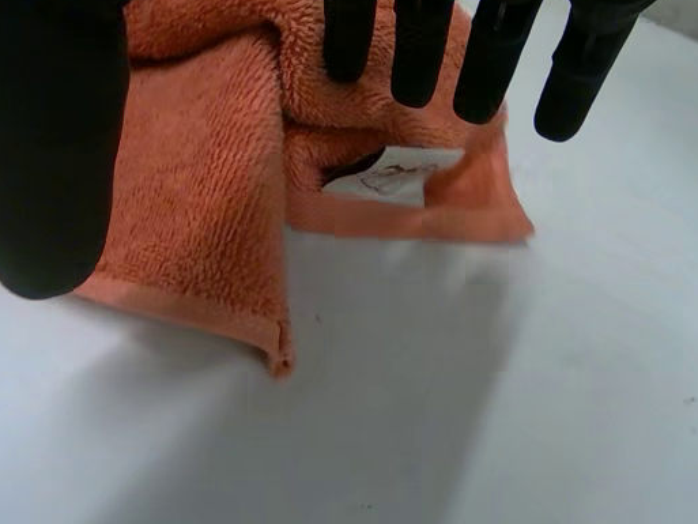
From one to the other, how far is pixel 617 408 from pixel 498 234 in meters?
0.083

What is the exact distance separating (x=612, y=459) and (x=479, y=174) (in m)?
0.118

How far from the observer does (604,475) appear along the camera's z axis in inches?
6.38

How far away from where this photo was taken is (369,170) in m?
0.208

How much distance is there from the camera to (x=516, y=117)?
32.1 centimetres

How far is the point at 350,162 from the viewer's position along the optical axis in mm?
208

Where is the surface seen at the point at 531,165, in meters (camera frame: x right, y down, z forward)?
(0.096, -0.051, 0.285)

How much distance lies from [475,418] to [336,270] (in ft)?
0.227

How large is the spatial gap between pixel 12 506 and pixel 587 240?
0.236 meters

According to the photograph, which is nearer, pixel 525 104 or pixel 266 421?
pixel 266 421

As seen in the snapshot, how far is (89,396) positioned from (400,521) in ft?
0.292

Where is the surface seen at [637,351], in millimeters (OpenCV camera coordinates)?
(108, 34, 204)

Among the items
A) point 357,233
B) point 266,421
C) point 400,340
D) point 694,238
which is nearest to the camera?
point 266,421

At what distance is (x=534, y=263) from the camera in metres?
0.226

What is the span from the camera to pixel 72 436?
13.4 centimetres

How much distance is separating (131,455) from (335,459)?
0.053 meters

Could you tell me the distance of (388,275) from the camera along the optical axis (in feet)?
0.657

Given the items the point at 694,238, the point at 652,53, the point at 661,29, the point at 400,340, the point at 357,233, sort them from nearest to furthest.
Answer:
the point at 400,340 < the point at 357,233 < the point at 694,238 < the point at 652,53 < the point at 661,29

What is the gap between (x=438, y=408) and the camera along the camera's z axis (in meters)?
0.165

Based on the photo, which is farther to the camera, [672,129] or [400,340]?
[672,129]

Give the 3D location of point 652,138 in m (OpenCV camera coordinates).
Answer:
(0.197, -0.081, 0.353)

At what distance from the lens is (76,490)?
0.126m

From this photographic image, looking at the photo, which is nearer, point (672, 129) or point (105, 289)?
point (105, 289)
